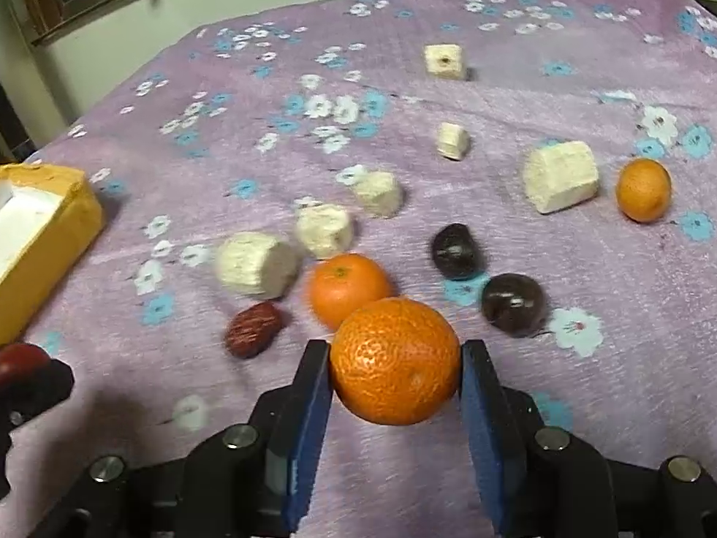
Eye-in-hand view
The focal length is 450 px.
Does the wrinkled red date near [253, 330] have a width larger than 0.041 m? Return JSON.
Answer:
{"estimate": false}
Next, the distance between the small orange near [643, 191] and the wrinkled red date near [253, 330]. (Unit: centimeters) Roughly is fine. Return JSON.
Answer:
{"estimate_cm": 18}
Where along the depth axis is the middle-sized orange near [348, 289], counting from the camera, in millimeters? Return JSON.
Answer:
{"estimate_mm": 173}
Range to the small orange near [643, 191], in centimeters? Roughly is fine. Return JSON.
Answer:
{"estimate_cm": 18}
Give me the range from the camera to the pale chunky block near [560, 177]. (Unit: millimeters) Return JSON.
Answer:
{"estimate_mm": 201}
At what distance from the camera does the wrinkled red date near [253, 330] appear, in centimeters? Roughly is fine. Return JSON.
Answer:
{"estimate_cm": 18}
